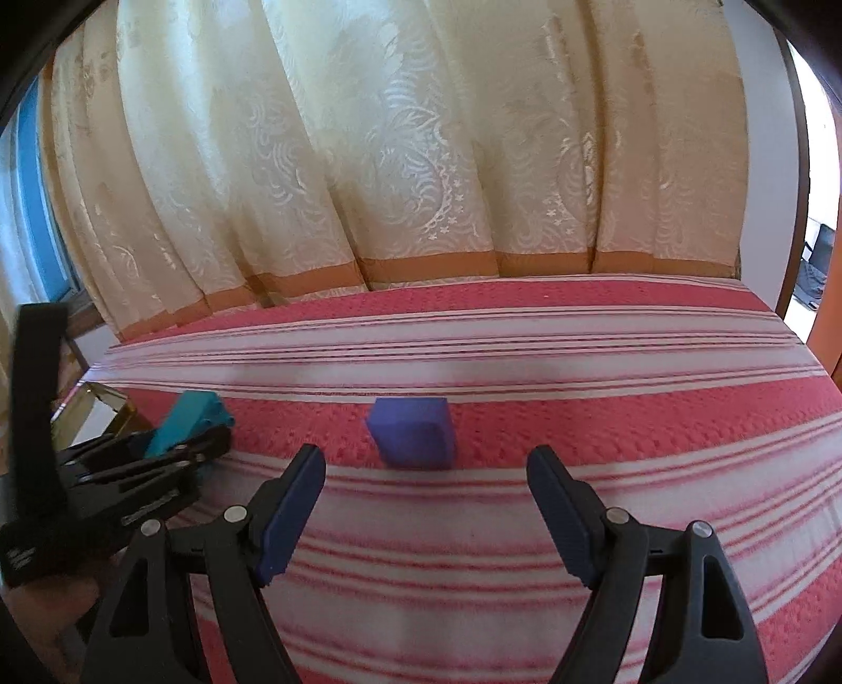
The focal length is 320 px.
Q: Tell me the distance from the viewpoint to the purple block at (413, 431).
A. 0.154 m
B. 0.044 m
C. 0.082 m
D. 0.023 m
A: A
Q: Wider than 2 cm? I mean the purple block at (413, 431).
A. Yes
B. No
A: A
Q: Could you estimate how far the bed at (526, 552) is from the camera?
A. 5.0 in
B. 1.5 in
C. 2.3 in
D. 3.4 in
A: A
